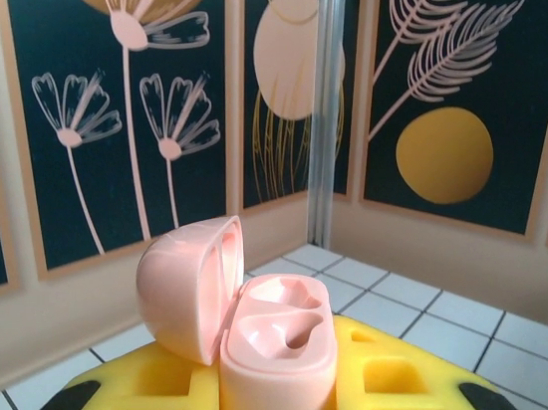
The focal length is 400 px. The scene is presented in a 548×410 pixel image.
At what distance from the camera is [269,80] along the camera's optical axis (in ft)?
2.391

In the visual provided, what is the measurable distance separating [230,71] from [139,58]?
0.554 ft

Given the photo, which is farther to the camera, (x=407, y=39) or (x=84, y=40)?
(x=407, y=39)

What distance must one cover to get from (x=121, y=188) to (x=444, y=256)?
59.9 cm

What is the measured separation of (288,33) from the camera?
74.2 cm

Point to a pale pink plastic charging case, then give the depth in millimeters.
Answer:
(275, 342), 72 millimeters

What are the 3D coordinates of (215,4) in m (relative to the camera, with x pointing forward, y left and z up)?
(0.603, 0.091, 0.313)

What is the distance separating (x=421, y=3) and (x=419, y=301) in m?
0.526

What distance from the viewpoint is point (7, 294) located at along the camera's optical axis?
18.32 inches

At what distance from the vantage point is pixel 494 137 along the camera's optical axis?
0.666 meters

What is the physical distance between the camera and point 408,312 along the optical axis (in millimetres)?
630

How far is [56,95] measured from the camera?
0.459m

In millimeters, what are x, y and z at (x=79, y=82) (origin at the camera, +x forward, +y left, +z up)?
(477, 239, 151)

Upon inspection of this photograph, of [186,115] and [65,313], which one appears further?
[186,115]

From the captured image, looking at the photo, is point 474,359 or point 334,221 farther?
point 334,221

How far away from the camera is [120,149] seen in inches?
21.10

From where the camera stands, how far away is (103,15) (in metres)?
0.479

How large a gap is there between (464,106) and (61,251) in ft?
2.224
